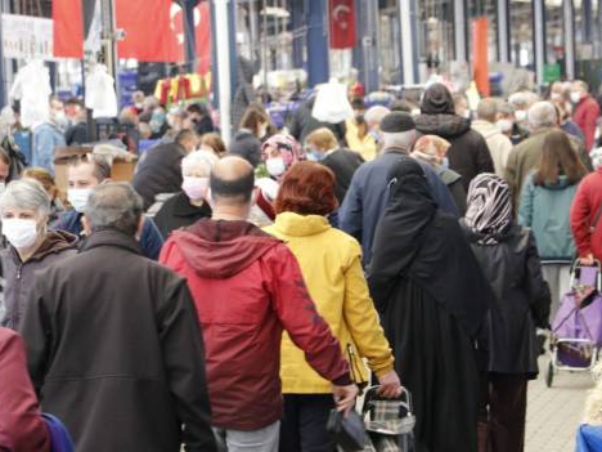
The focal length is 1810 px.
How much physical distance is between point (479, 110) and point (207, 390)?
10456mm

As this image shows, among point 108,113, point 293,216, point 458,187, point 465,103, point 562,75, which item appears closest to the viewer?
point 293,216

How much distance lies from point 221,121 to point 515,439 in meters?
11.9

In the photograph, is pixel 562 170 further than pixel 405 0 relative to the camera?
No

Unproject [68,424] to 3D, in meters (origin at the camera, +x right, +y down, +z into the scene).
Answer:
(-0.76, 0.65, 5.91)

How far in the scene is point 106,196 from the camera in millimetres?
6146

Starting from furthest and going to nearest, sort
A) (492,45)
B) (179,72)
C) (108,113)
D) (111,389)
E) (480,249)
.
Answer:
(492,45)
(179,72)
(108,113)
(480,249)
(111,389)

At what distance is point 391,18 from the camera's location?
5973cm

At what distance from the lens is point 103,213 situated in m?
6.09

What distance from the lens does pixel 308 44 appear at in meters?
30.3

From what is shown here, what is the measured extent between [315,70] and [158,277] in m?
24.3

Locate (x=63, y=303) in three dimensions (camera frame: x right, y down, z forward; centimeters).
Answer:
(-78, 25, 595)

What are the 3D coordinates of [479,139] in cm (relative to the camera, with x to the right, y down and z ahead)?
(136, -66, 1376)

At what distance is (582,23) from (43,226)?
196ft

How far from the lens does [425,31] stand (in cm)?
5125

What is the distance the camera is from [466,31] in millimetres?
48723

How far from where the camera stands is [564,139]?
12602 mm

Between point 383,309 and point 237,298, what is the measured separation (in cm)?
178

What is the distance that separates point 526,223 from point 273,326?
20.3ft

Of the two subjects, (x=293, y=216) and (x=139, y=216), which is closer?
(x=139, y=216)

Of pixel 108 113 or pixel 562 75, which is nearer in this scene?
pixel 108 113

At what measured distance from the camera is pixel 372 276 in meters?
8.15

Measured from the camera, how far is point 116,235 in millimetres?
6055
